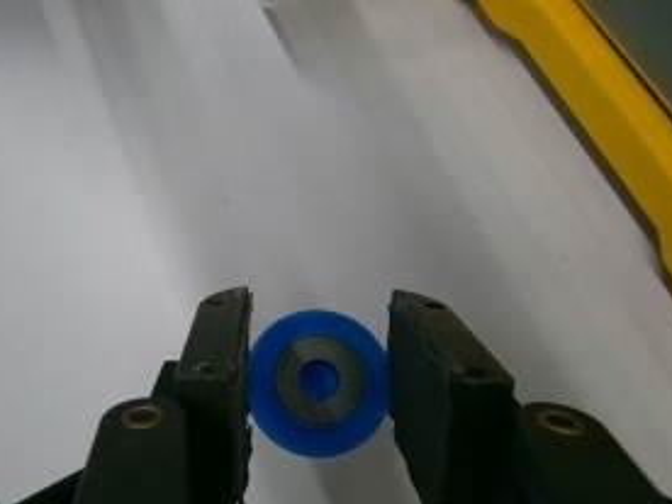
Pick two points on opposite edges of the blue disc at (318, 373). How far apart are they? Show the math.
Actual size ≈ 2.4 cm
Opposite edges: (318, 310), (318, 456)
Size in the image = 456 - 310 = 146 px
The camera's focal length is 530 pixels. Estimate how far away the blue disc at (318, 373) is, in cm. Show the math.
Distance from the camera = focal length * actual size / size in the image = 530 * 2.4 / 146 = 8.7 cm
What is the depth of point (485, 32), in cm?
19.0
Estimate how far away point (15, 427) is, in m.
0.14
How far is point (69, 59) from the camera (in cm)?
18.9
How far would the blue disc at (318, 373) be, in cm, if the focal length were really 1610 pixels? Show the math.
Distance from the camera = focal length * actual size / size in the image = 1610 * 2.4 / 146 = 26.5 cm
